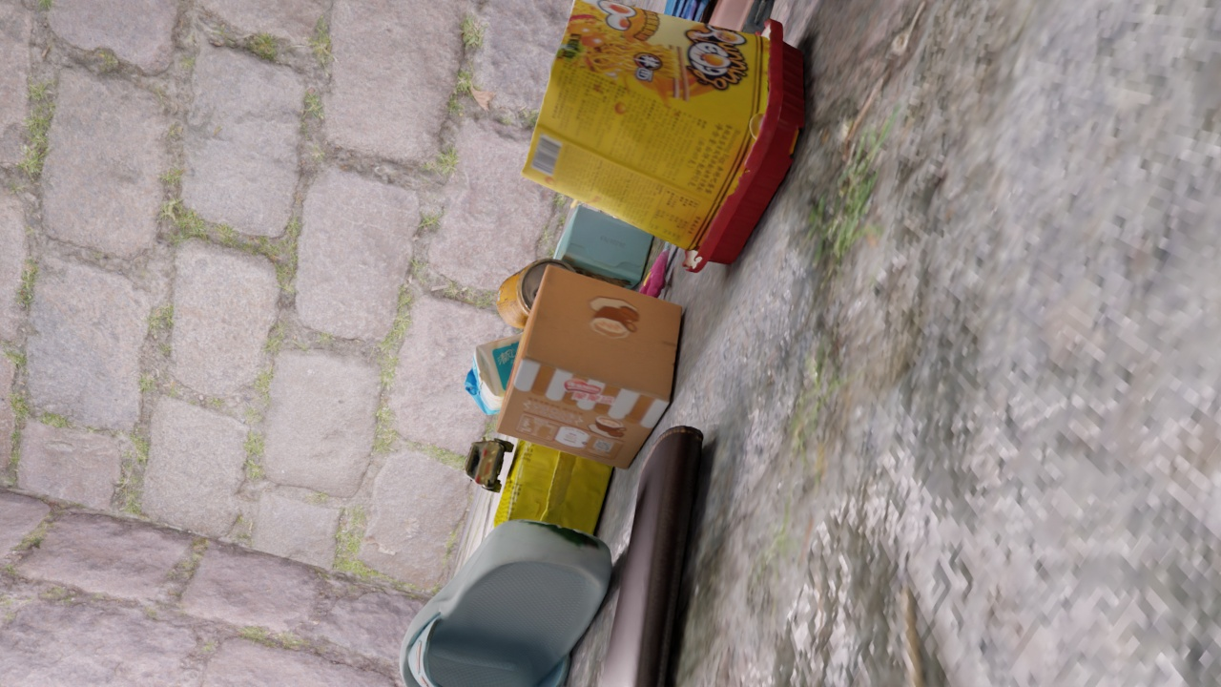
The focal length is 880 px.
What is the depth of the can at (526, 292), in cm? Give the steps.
Edges: (560, 260), (504, 321)
Physical size ~ 7.9 cm
Size in pixels = sqrt((560 - 504)**2 + (321 - 260)**2) = 83 px
Depth = focal length * physical size / size in pixels = 880 * 7.9 / 83 = 83.8 cm
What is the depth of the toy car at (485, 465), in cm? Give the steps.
Edges: (498, 438), (483, 488)
Physical size ~ 4.3 cm
Size in pixels = sqrt((498 - 483)**2 + (488 - 438)**2) = 52 px
Depth = focal length * physical size / size in pixels = 880 * 4.3 / 52 = 72.8 cm
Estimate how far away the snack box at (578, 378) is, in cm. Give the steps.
Edges: (621, 287), (572, 455)
Physical size ~ 11.4 cm
Size in pixels = sqrt((621 - 572)**2 + (455 - 287)**2) = 175 px
Depth = focal length * physical size / size in pixels = 880 * 11.4 / 175 = 57.3 cm
